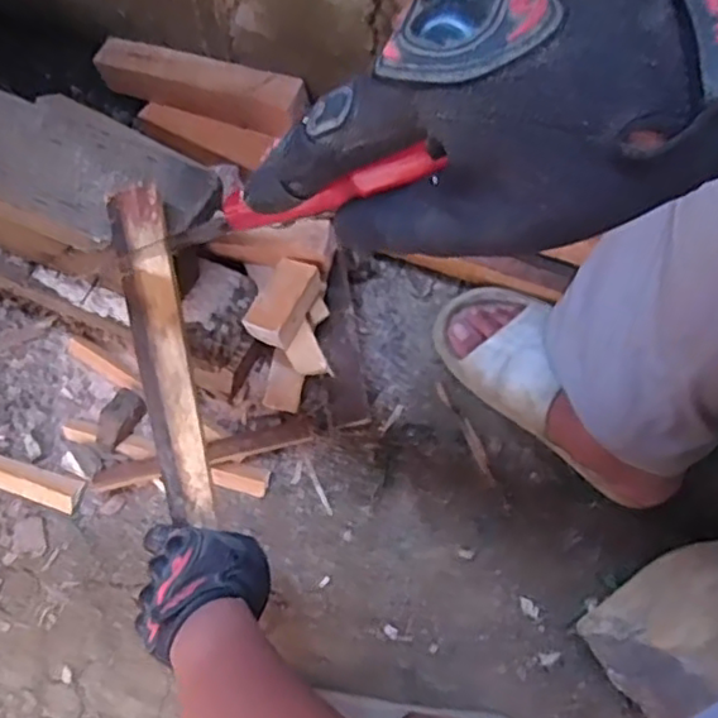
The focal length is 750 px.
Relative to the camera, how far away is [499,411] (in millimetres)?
787

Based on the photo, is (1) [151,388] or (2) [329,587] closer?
(1) [151,388]

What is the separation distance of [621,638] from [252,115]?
618 mm

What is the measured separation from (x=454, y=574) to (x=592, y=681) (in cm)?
17.2

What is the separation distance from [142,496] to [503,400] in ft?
1.285

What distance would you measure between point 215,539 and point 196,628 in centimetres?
9.7

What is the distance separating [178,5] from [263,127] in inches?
5.47

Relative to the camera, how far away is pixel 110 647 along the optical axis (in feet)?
2.512

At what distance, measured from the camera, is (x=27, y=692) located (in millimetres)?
757

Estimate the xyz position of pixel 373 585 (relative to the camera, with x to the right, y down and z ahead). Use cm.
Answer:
(1.5, 23.5, 77.6)

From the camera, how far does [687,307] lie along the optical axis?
50.2 centimetres

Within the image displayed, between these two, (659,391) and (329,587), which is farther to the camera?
(329,587)

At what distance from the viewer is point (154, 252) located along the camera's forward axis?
0.591 meters

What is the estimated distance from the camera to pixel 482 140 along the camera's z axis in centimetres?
23.0

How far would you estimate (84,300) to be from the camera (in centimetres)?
73.2

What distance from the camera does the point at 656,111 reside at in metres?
0.218

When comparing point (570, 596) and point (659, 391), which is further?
point (570, 596)

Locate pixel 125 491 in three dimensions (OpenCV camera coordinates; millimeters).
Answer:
(-246, 139, 792)

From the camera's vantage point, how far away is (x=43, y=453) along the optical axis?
2.619 feet

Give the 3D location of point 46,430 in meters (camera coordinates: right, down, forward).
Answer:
(-0.337, 0.077, 0.808)

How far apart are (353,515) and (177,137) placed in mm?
455
